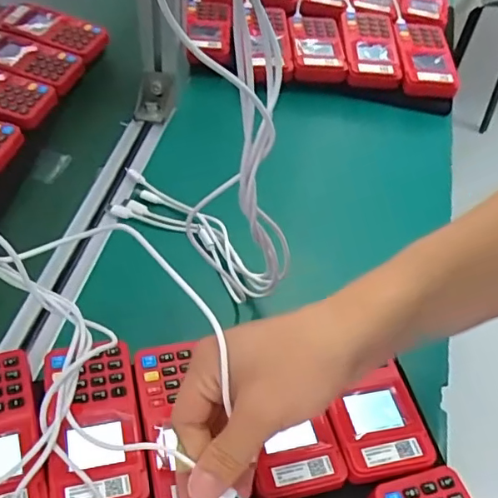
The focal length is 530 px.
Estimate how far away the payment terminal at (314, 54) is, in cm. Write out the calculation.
Edge pixels: (318, 17), (318, 84)
Actual span ≈ 8.0 cm
Apparent span = 84 - 17 = 67 px
Distance = focal length * actual span / apparent span = 530 * 8.0 / 67 = 63.3 cm
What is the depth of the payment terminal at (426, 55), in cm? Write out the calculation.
Edge pixels: (425, 23), (425, 98)
Actual span ≈ 8.9 cm
Apparent span = 98 - 23 = 75 px
Distance = focal length * actual span / apparent span = 530 * 8.9 / 75 = 62.9 cm
